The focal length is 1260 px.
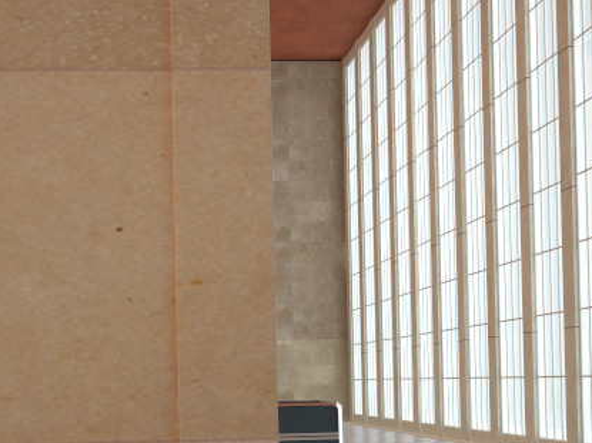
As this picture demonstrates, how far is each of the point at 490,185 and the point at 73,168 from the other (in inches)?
1288

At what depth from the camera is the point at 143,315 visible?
6.95 m

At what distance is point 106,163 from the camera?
7.02m

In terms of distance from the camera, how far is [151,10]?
717 cm

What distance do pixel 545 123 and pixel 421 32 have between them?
14339 millimetres

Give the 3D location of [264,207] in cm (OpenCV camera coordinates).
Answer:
(-18, -8, 709)

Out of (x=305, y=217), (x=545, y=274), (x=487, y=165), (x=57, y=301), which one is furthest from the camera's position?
(x=305, y=217)

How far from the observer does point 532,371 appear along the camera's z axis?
114ft

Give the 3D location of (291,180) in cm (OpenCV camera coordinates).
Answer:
(-23, -198, 6231)

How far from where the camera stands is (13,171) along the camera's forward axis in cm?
694

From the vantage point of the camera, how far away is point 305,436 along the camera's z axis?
43.0ft

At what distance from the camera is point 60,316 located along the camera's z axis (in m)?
6.88

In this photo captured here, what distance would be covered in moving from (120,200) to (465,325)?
3527cm

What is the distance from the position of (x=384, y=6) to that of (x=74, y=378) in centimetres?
4835

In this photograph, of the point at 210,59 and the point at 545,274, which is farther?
the point at 545,274

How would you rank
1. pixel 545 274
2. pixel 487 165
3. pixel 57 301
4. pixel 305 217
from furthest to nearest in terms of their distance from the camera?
1. pixel 305 217
2. pixel 487 165
3. pixel 545 274
4. pixel 57 301

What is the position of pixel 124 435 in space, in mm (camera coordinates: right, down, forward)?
(-943, 1175, 6844)

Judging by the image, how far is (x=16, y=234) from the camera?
6.90 meters

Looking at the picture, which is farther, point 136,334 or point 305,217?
point 305,217

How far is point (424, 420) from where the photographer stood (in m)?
47.2

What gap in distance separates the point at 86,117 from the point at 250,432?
1967 millimetres

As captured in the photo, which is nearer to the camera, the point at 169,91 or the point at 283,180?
the point at 169,91

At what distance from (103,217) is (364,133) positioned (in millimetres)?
51808
